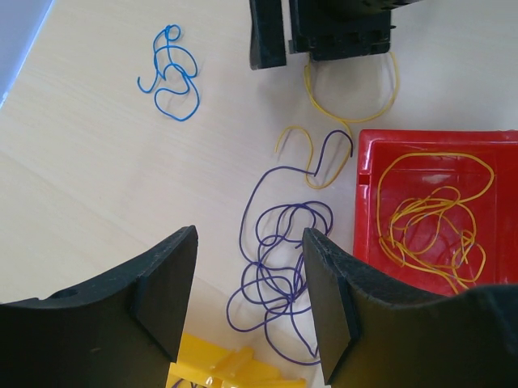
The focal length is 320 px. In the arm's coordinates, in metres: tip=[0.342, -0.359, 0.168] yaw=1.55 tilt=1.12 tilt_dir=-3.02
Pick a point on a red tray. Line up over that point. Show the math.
Red tray: at (362, 203)
Spot straight below the gripper: (300, 247)
Error right in the image ≈ 0.055 m
Error up in the image ≈ 0.024 m
Image right, in the arm's axes = (cos(yaw), sin(yaw)) = (cos(1.55), sin(1.55)) = (0.021, 1.000)
Image up, in the arm's axes = (-sin(yaw), cos(yaw)) = (-1.000, 0.021)
Move = error right * image right + error up * image up = 0.055 * (0.021, 1.000) + 0.024 * (-1.000, 0.021) = (-0.023, 0.056) m
Goal = tip + move = (0.342, -0.359) + (-0.023, 0.056) = (0.319, -0.303) m
Distance to move = sqrt((-0.023)^2 + 0.056^2) = 0.061 m
Already lined up (within 0.02 m)? 0.061 >= 0.02, so no
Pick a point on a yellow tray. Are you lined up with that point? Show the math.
Yellow tray: at (219, 364)
Spot straight below the gripper: (300, 247)
Error right in the image ≈ -0.050 m
Error up in the image ≈ -0.086 m
Image right, in the arm's axes = (cos(yaw), sin(yaw)) = (cos(1.55), sin(1.55)) = (0.021, 1.000)
Image up, in the arm's axes = (-sin(yaw), cos(yaw)) = (-1.000, 0.021)
Move = error right * image right + error up * image up = -0.050 * (0.021, 1.000) + (-0.086) * (-1.000, 0.021) = (0.085, -0.052) m
Goal = tip + move = (0.342, -0.359) + (0.085, -0.052) = (0.427, -0.411) m
Distance to move = sqrt(0.085^2 + (-0.052)^2) = 0.100 m
Lined up (within 0.02 m)? 0.100 >= 0.02, so no
